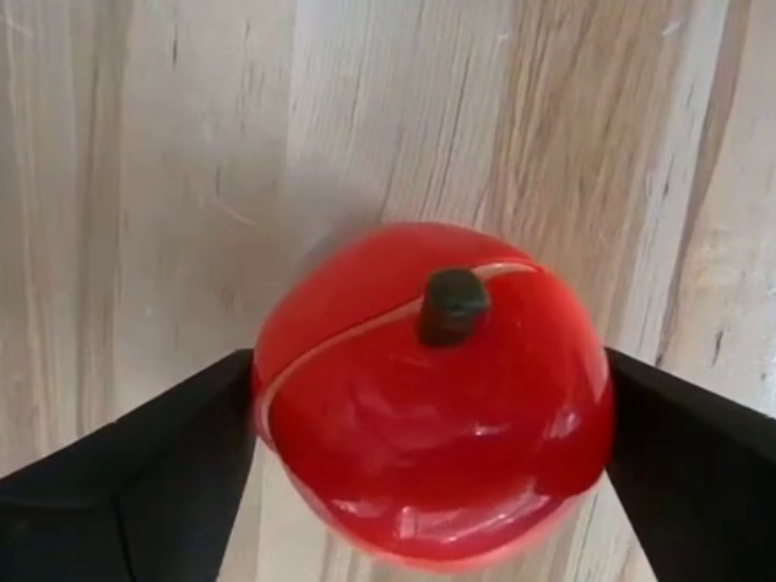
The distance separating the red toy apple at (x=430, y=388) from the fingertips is 2.7 centimeters.
